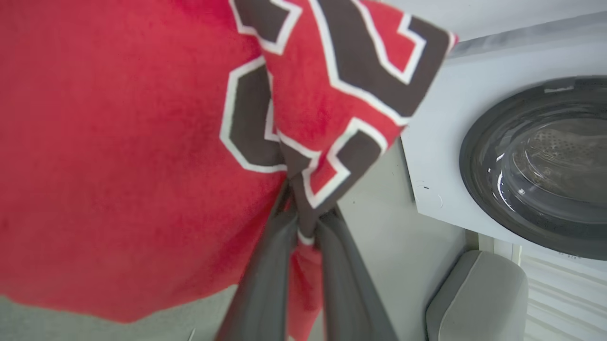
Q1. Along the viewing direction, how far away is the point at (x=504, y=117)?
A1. Close to 512 millimeters.

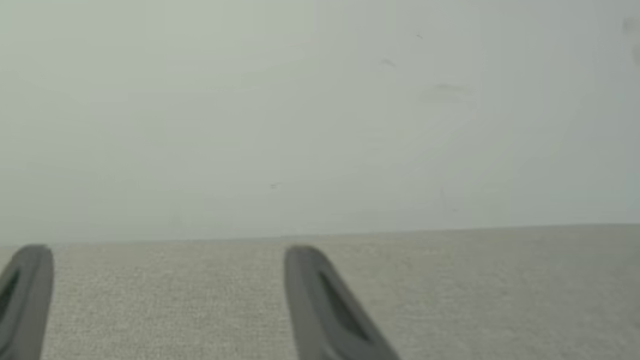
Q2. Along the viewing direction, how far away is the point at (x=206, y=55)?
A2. Close to 569 millimeters.

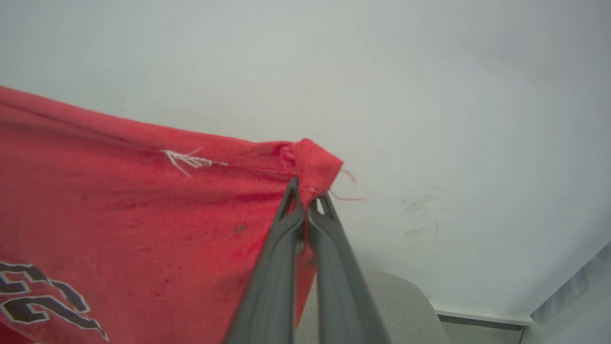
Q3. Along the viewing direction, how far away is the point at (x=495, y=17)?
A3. Close to 393 millimeters.

